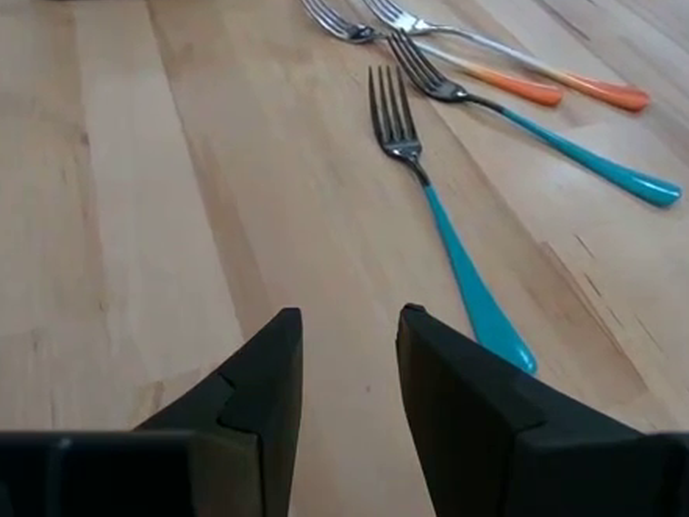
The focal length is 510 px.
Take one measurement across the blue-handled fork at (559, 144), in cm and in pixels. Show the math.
Real size ~ 17.2 cm
Edges: (394, 52), (668, 205)
Apparent size = sqrt((668 - 394)**2 + (205 - 52)**2) = 314 px
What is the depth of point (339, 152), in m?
0.259
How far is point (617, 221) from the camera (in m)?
0.242
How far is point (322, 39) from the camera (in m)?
0.324
